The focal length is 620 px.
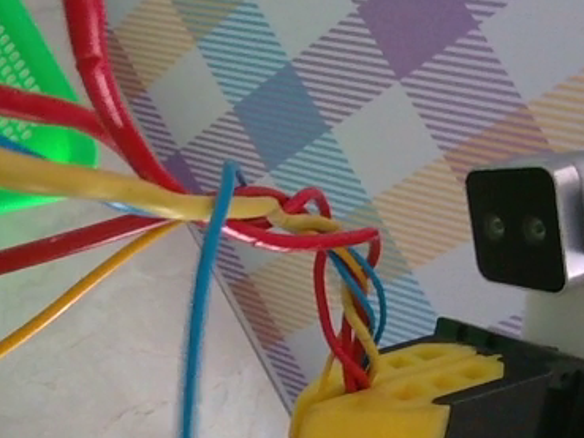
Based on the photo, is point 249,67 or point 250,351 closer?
point 250,351

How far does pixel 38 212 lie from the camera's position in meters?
0.501

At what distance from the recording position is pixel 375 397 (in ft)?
0.555

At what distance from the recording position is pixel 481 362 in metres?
0.188

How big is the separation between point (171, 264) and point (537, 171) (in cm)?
46.1

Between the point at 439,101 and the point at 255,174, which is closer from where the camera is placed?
the point at 439,101

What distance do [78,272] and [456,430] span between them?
1.335 feet

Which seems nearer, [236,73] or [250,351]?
[250,351]

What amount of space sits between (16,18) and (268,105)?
1.037ft

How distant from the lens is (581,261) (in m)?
0.195

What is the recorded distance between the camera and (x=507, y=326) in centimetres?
63.4

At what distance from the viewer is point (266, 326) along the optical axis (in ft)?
2.433

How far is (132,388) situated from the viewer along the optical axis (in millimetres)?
484

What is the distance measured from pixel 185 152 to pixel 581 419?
2.075ft

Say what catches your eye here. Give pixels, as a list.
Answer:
- single blue cable [189, 421]

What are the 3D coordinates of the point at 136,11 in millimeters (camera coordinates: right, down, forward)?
(-189, -251, 770)

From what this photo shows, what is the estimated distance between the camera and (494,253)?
0.218 meters

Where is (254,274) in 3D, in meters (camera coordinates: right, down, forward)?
(-0.046, 0.067, 0.741)
